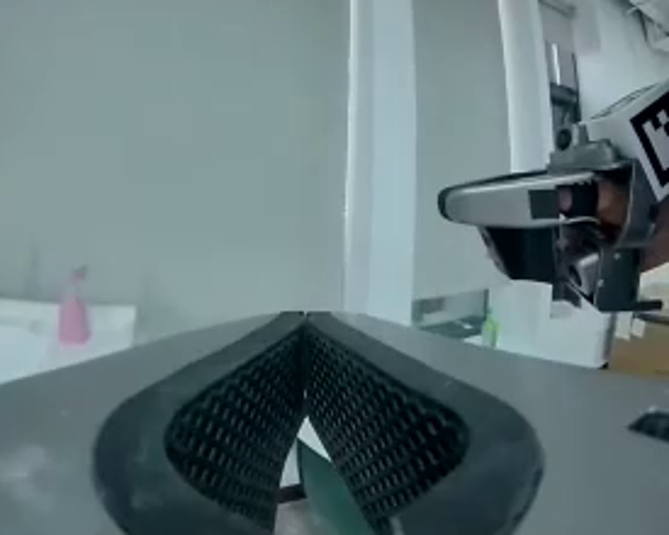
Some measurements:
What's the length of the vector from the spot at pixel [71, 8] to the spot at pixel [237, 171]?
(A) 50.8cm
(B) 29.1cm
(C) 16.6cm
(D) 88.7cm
D
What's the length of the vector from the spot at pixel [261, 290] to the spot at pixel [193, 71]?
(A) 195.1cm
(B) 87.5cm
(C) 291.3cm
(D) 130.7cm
B
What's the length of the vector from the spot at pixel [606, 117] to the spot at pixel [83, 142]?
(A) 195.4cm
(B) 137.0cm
B
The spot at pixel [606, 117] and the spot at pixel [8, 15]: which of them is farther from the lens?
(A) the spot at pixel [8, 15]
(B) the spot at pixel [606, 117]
A
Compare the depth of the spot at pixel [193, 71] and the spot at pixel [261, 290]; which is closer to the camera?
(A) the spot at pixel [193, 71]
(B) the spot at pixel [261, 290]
A
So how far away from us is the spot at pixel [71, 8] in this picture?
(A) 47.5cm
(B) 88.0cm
B
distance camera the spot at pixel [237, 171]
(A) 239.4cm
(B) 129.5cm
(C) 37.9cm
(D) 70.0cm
B
